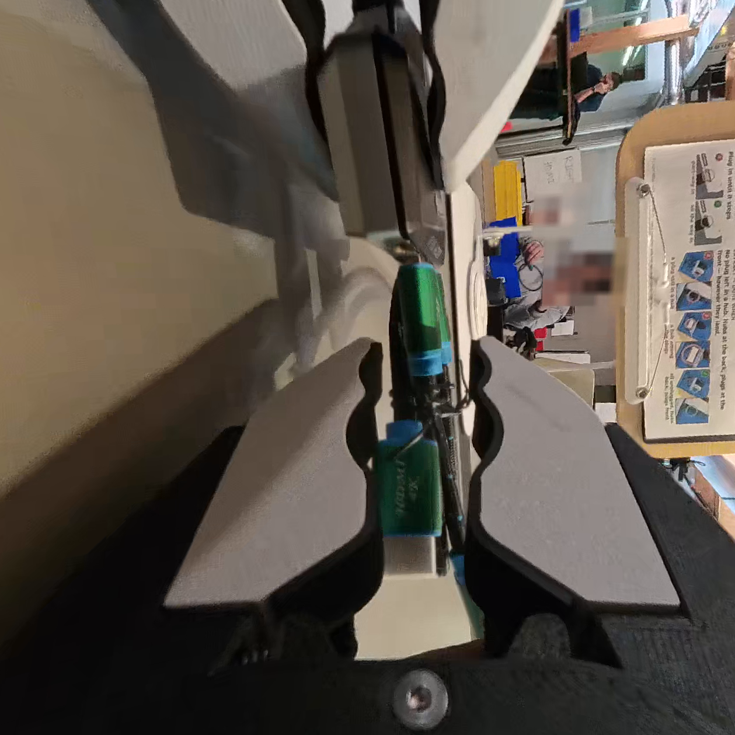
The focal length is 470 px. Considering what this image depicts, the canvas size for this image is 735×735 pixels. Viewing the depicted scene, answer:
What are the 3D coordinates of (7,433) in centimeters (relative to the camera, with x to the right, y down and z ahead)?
(-5.3, 1.0, 7.8)

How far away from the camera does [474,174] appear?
0.500m

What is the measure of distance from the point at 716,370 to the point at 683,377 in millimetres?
31

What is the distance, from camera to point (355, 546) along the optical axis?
7.1 centimetres

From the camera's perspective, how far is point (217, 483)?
0.085m

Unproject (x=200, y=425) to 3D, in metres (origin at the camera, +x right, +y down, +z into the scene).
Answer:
(-0.037, 0.014, 0.115)

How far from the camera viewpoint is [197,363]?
11.4cm

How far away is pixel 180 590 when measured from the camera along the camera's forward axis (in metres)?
0.068

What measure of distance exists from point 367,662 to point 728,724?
0.040m

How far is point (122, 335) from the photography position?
9.7cm

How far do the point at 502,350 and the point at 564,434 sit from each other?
0.112 feet

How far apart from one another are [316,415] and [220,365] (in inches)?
1.40

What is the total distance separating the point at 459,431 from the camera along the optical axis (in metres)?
0.380

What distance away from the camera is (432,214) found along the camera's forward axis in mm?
117

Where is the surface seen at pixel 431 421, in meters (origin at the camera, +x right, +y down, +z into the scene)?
(0.020, 0.016, 0.138)

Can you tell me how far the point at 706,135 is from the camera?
39.8 cm
